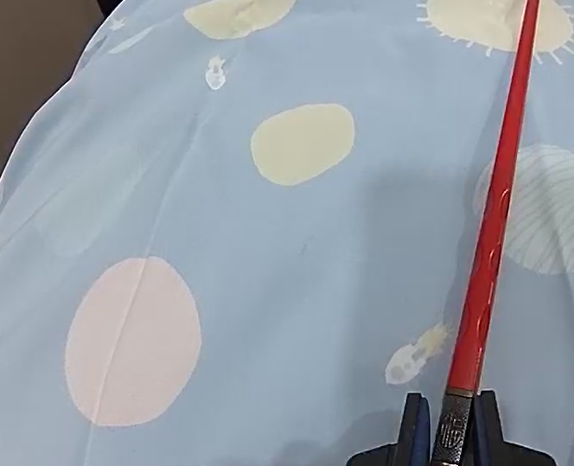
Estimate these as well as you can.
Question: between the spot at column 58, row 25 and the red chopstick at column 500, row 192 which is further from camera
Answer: spot at column 58, row 25

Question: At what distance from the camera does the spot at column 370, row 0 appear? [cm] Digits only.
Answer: 20.5

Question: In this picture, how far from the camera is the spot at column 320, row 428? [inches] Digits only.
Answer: 4.8

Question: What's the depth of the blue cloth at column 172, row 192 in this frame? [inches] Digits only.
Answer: 6.7

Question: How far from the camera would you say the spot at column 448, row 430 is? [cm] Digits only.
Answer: 11.4

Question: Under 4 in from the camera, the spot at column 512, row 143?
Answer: No.

